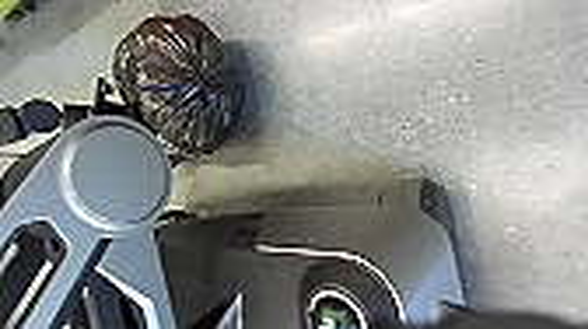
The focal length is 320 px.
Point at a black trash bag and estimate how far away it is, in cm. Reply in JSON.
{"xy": [180, 82], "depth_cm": 53.9}
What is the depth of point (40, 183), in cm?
27.8
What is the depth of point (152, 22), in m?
0.540
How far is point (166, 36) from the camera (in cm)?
52.8
